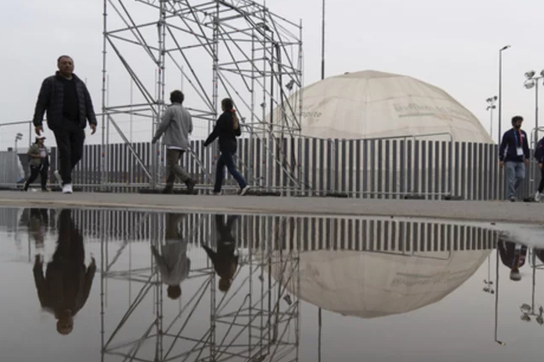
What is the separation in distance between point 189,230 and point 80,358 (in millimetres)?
3143

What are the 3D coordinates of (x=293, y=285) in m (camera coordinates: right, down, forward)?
(0.09, 0.42, 2.42)

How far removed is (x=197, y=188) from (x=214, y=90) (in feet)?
8.18

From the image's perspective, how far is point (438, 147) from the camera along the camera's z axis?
16.6 meters

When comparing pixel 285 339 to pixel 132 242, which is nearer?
pixel 285 339

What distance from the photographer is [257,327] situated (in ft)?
6.01

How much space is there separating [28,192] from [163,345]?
30.5 ft

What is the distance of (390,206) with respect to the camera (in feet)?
24.0

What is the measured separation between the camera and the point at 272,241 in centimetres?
390

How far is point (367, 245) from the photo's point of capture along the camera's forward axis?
379cm

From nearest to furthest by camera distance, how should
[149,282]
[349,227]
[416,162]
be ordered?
[149,282] → [349,227] → [416,162]

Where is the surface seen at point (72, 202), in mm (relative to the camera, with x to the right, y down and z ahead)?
(-2505, 269, 7538)

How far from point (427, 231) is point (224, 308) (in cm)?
318

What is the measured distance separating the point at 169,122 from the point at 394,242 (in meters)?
6.70

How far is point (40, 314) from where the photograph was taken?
1885 mm

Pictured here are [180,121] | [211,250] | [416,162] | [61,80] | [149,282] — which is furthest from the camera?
[416,162]

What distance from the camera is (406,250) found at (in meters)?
3.63

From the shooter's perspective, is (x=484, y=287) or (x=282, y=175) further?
(x=282, y=175)

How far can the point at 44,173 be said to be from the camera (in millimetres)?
13927

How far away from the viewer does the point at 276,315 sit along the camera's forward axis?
1924mm

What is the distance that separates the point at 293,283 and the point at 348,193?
1384 cm

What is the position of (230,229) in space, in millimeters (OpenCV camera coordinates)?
(-334, 384, 4756)
